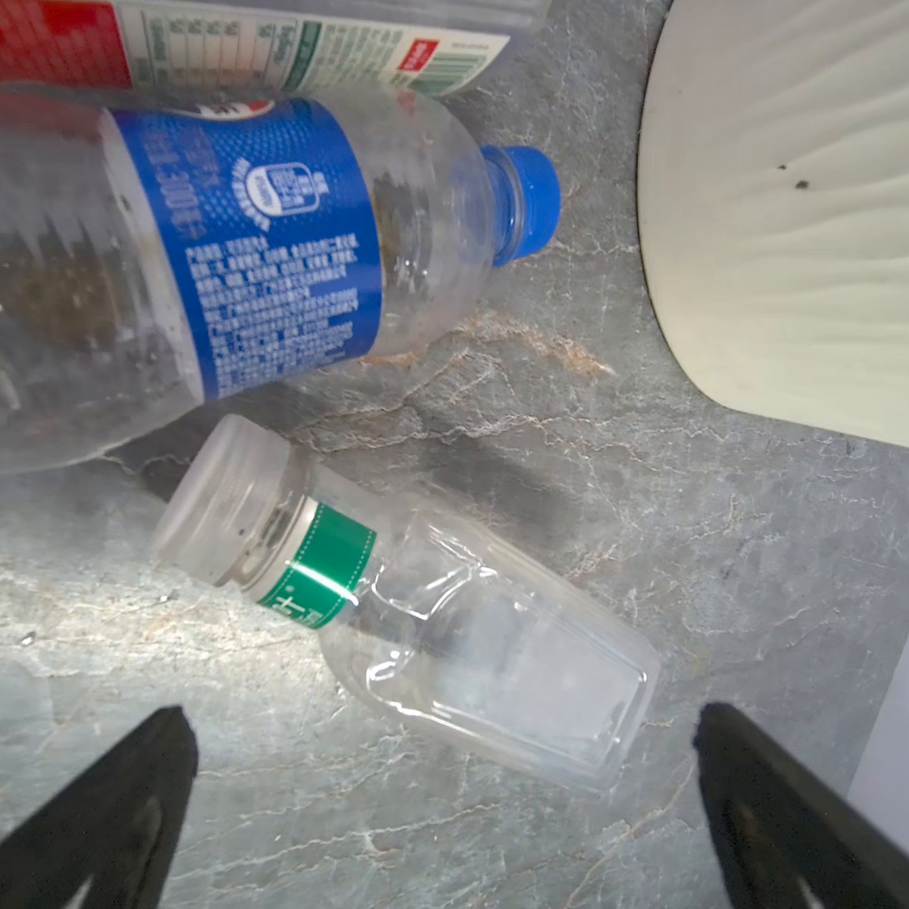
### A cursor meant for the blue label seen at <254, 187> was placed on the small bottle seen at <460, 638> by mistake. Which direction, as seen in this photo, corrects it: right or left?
left

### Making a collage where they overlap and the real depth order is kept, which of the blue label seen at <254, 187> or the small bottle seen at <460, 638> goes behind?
the small bottle

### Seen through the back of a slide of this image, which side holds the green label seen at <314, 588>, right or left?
right

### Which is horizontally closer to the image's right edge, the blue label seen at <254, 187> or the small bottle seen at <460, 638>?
the small bottle

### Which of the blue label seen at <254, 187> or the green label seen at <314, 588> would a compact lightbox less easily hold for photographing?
the blue label

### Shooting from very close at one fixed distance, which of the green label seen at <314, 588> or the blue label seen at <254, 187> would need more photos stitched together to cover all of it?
the blue label

